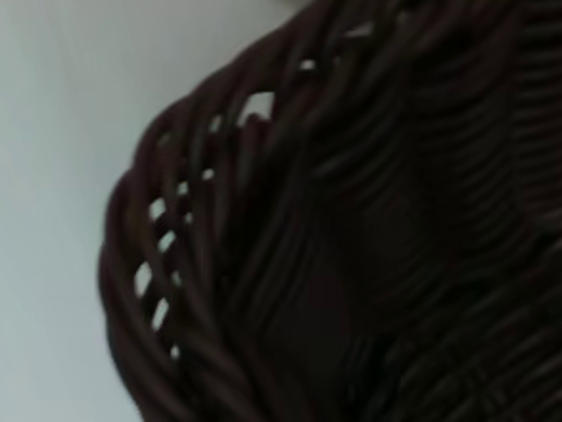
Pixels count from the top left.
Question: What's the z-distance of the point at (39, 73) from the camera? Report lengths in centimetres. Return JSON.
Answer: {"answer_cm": 27.6}

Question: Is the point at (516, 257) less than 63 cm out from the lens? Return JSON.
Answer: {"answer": true}

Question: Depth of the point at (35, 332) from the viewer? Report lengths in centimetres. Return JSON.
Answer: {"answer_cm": 26.4}

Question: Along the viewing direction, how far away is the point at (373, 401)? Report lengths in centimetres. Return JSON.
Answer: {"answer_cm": 24.8}

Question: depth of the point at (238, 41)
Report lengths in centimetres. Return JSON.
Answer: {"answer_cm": 27.9}

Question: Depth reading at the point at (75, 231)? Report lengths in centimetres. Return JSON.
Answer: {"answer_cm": 26.9}

